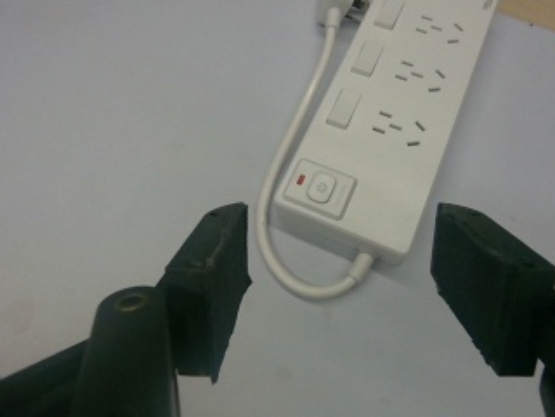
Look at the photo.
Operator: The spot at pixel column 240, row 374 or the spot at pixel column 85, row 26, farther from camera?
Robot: the spot at pixel column 85, row 26
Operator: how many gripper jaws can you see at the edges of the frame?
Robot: There are two gripper jaws, one on each side.
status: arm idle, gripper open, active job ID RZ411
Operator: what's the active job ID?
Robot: The active job ID is RZ411.
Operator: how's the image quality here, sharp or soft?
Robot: A bit soft and grainy.
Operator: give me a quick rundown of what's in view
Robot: A white power strip lies on a plain, pale surface, with its cord curving around one side. Two dark gripper jaws reach in from the lower left and right.
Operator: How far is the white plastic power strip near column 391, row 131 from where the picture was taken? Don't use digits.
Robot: twenty-three centimetres
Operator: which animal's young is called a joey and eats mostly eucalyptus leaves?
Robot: The koala.
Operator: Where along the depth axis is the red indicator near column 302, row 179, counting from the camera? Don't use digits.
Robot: twenty-three centimetres
